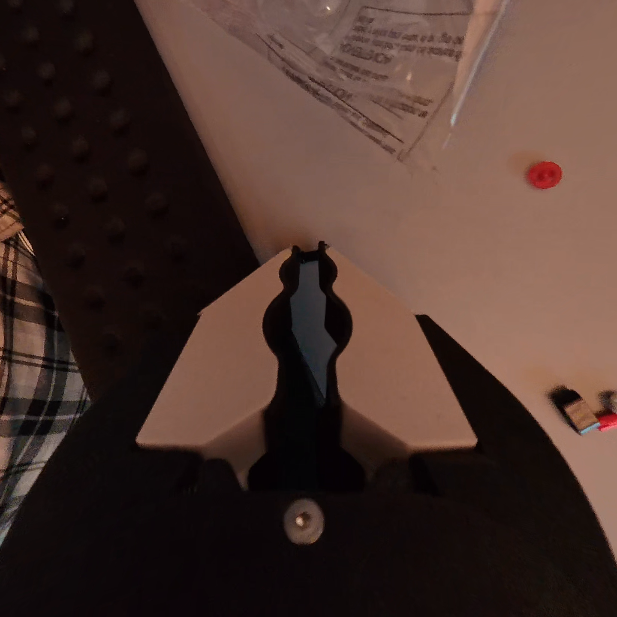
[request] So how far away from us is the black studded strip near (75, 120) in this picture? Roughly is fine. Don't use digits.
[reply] Sixteen centimetres
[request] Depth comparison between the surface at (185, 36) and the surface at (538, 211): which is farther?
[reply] The surface at (185, 36)
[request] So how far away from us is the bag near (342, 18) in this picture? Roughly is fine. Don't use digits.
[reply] Ten centimetres
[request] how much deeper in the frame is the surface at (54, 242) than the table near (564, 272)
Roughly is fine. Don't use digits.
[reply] Two centimetres
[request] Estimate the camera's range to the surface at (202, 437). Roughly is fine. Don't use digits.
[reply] Seven centimetres
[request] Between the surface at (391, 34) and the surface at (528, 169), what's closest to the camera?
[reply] The surface at (391, 34)
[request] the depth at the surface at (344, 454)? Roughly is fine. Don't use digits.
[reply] Fifteen centimetres
